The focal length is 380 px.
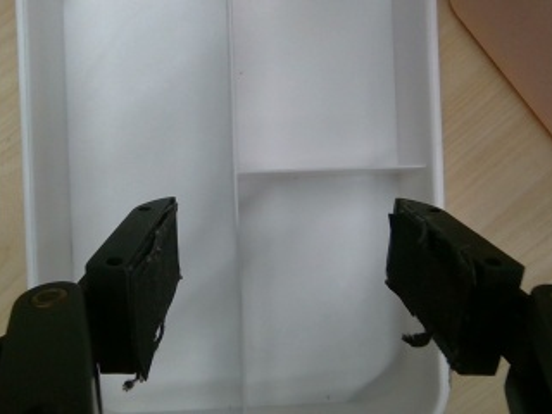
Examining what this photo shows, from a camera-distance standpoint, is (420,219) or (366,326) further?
(366,326)

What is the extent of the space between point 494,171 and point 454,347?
0.128 meters

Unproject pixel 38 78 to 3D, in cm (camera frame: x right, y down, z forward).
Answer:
(-10.4, -5.6, 15.7)

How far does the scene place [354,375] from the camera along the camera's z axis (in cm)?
17.3

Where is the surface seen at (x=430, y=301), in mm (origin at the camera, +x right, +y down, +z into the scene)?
(35, 21, 86)

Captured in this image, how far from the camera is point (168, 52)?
0.164m

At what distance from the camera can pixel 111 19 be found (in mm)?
162

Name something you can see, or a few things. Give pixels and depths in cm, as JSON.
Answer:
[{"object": "white divided tray", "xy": [43, 173], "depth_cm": 15.1}]

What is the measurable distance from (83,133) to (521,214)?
20.3cm

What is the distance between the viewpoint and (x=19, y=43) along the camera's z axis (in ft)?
0.512

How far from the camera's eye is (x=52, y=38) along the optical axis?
0.159 m

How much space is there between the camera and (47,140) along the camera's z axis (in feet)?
0.517

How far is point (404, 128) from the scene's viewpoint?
0.169 metres

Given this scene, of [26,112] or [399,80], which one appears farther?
[399,80]

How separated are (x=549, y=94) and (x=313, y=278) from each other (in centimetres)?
13.3

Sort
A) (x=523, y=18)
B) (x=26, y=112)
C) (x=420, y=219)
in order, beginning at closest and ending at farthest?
(x=420, y=219) < (x=26, y=112) < (x=523, y=18)

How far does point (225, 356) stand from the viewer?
0.168m
